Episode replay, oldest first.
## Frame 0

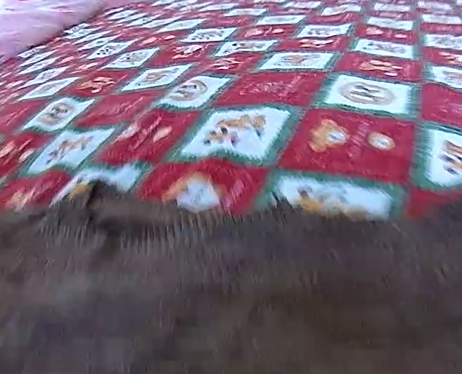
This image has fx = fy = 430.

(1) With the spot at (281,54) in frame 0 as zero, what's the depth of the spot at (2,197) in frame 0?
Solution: About -0.165 m.
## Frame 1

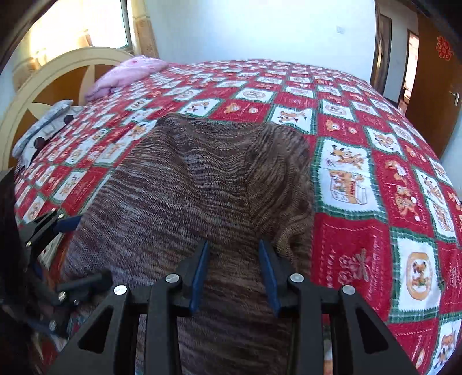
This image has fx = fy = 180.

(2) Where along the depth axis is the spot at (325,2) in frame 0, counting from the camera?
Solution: It's roughly 0.887 m from the lens.
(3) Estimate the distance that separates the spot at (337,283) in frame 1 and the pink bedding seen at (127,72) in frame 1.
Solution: My estimate is 1.428 m.
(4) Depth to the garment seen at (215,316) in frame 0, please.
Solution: Somewhere near 0.191 m.
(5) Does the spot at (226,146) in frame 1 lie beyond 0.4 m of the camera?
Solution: no
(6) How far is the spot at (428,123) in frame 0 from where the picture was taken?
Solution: Its depth is about 0.344 m.
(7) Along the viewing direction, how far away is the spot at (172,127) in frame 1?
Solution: It's about 0.201 m away.
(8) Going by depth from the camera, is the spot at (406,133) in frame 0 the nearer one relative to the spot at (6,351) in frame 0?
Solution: no
